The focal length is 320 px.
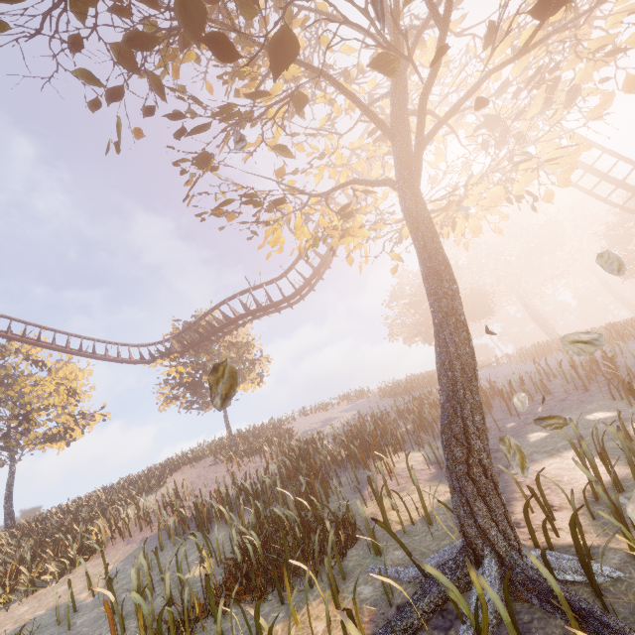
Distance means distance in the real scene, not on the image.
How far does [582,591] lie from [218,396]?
436 cm

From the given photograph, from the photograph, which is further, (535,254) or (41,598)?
(535,254)

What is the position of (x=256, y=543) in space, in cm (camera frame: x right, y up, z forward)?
(-128, -475, 668)

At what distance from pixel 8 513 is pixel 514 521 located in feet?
97.0

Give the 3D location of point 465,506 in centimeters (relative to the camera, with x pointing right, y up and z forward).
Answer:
(178, -227, 381)

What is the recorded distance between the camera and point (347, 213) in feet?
24.8

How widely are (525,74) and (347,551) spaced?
10.0m

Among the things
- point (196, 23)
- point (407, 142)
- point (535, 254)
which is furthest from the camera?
point (535, 254)

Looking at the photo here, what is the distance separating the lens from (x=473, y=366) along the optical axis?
401 cm

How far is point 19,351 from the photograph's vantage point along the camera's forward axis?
2333cm

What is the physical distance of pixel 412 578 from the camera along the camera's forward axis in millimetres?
4500

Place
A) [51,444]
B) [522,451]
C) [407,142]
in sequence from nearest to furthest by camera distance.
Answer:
[522,451]
[407,142]
[51,444]

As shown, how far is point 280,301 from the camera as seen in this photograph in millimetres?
18750

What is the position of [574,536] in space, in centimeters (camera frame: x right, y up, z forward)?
(270, -229, 332)

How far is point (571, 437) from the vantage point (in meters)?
7.39

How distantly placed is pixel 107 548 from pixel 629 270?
40138mm

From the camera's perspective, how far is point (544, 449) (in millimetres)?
7242

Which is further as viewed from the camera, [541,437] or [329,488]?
[329,488]

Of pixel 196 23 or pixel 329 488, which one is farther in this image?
pixel 329 488

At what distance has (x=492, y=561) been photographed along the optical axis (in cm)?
351

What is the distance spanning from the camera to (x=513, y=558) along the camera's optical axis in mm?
3473

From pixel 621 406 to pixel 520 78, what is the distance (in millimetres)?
8147

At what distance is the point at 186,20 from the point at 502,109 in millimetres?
7265
